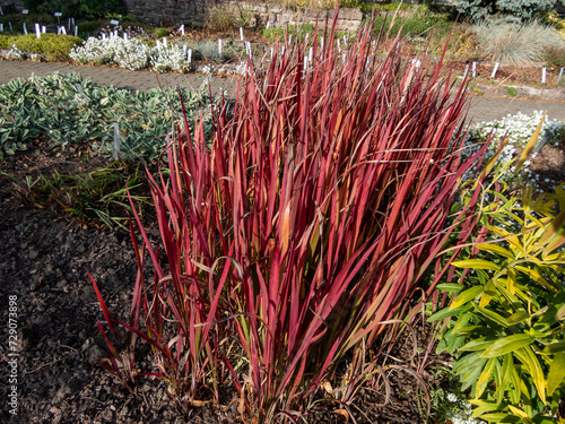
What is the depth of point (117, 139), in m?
2.63
